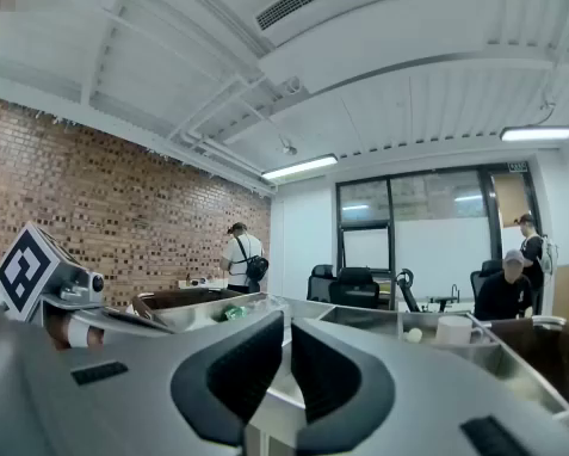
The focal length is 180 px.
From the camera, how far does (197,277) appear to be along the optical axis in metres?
2.33

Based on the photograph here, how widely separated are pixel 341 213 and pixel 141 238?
310.3 centimetres

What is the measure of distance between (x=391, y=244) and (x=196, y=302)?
9.108 ft

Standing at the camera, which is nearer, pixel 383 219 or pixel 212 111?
pixel 212 111

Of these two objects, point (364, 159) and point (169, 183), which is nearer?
point (169, 183)

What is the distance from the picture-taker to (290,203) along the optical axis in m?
3.47

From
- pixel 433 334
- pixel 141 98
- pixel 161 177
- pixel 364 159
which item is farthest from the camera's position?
pixel 364 159

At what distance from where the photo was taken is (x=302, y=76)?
108.1cm

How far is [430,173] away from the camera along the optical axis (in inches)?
91.47

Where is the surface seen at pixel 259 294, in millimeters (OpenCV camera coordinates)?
(-104, 274, 713)

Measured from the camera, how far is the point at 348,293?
62.33 inches

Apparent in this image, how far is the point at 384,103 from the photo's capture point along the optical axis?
1570 millimetres

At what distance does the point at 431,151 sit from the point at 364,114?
120.8 centimetres

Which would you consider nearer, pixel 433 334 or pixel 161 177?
pixel 433 334

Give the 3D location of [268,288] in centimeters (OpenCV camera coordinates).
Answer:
(-30.9, 119.8, 345.0)

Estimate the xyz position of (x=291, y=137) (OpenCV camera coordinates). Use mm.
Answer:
(102, -1302, 2414)

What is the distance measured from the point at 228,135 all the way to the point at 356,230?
2.52 meters

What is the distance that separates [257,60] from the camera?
1212 millimetres

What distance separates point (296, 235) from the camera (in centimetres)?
328.8

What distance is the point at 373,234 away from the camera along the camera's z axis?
2817mm

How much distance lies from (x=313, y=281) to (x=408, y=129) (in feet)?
7.74

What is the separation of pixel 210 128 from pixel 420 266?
3.65 meters

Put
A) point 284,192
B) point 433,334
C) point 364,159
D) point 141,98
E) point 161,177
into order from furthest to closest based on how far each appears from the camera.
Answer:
point 284,192, point 364,159, point 161,177, point 141,98, point 433,334
